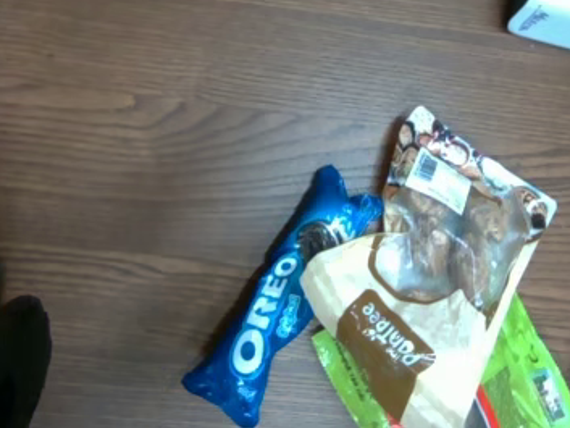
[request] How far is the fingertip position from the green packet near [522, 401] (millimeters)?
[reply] 385
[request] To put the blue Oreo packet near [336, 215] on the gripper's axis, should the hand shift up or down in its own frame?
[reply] down
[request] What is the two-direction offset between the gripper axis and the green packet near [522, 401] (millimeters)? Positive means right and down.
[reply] 158, 286
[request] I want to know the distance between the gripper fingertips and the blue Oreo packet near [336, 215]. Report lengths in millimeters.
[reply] 298
